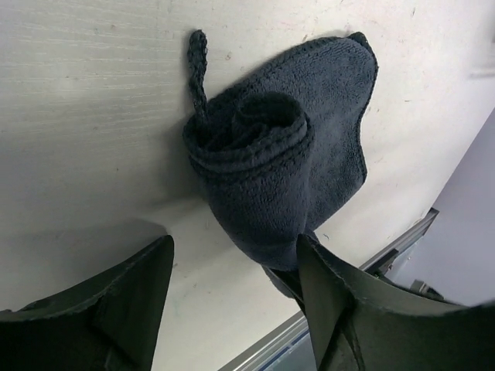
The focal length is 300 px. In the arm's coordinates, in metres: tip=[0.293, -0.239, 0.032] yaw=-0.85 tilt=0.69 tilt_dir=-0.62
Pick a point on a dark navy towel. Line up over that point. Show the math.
Dark navy towel: at (274, 146)
Going straight down, the gripper lands at: (235, 237)
Offset right in the image ~ 0.010 m
Offset up in the image ~ 0.055 m
Image right, in the arm's axes = (cos(yaw), sin(yaw)) = (cos(-0.85), sin(-0.85)) = (0.660, -0.751)
Image up, in the arm's axes = (-sin(yaw), cos(yaw)) = (0.751, 0.660)
Move = offset right * image right + offset up * image up = 0.010 * (0.660, -0.751) + 0.055 * (0.751, 0.660) = (0.048, 0.029) m
Target = tip + move = (0.293, -0.239) + (0.048, 0.029) = (0.341, -0.210) m
Length of the move = sqrt(0.048**2 + 0.029**2) = 0.056 m
Lined up already (within 0.02 m)? 0.056 >= 0.02, so no
